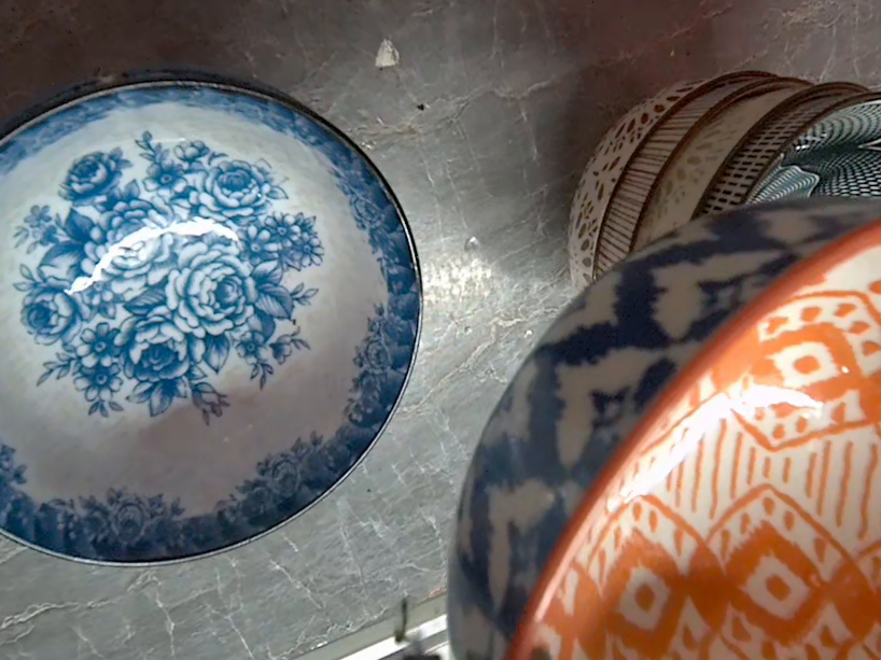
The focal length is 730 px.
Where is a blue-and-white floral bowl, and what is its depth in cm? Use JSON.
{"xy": [154, 298], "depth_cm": 21.7}
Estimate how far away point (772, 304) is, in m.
0.080
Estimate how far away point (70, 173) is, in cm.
18.6
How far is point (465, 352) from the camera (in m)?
0.304
